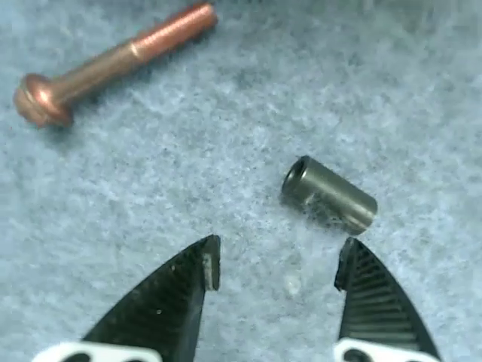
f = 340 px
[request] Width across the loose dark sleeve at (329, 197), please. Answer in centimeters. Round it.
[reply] 2 centimeters
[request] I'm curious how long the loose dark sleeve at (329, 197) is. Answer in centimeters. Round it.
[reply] 4 centimeters
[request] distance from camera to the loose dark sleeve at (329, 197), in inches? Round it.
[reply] 5 inches
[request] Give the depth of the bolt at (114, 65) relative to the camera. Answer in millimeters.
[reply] 115 millimeters
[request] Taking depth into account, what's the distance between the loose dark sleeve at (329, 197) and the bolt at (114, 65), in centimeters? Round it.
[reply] 9 centimeters
